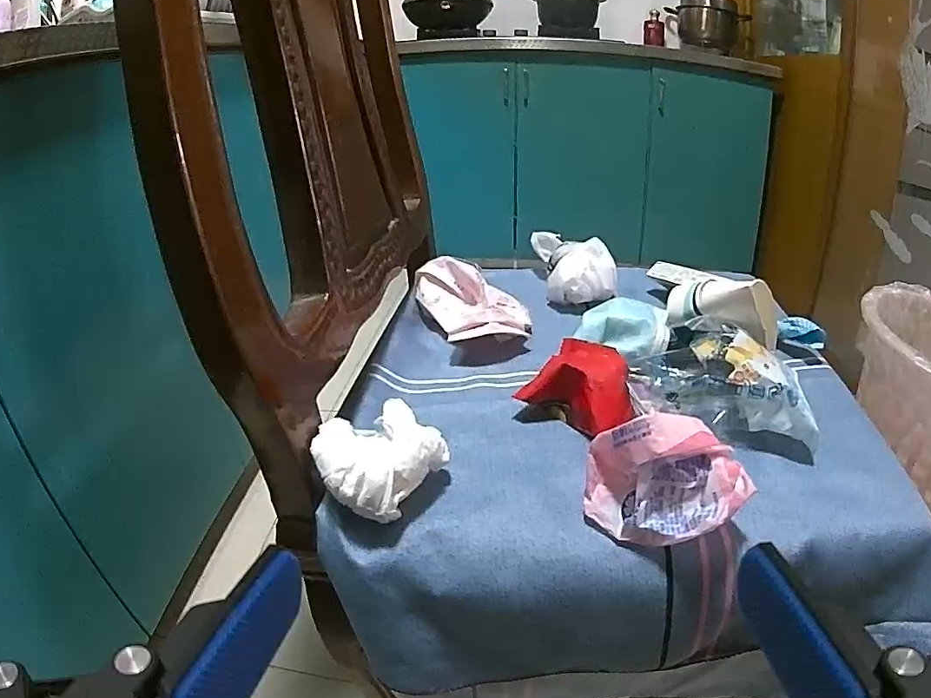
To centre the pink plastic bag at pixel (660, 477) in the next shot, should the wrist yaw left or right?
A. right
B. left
A.

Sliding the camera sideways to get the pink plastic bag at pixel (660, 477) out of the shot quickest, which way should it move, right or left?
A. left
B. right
A.

